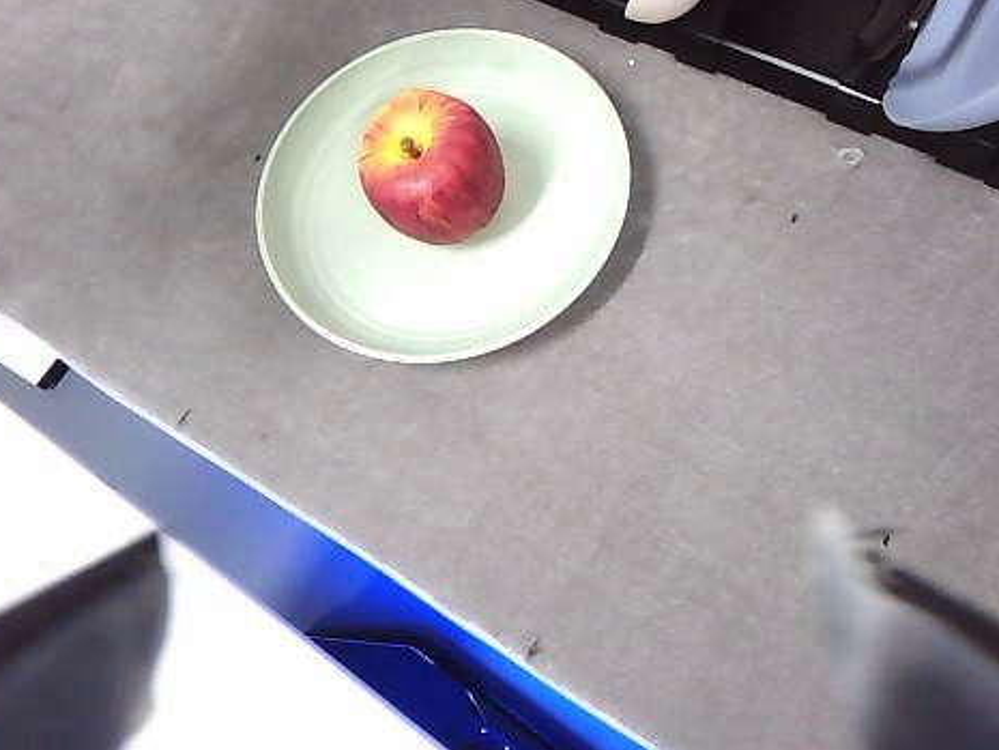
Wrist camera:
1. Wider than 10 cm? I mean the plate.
yep
